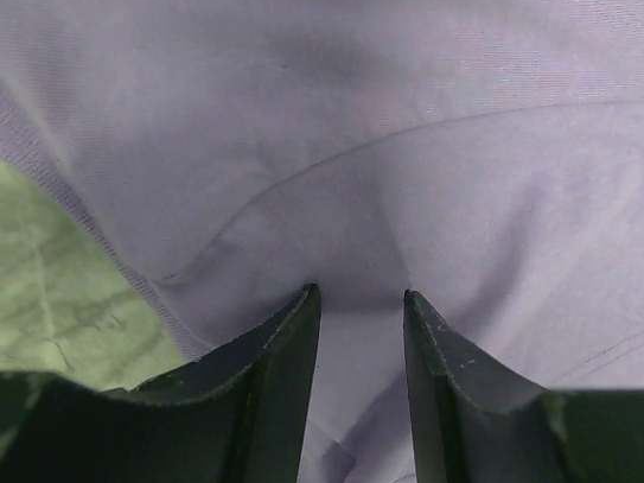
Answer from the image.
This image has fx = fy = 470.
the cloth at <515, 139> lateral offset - 4.9 centimetres to the right
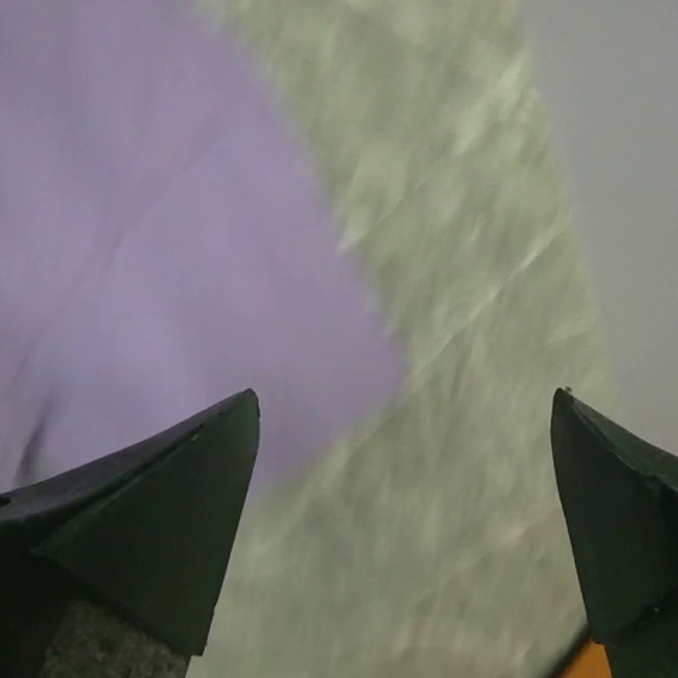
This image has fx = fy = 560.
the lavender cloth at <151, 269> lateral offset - 12.6 centimetres to the left
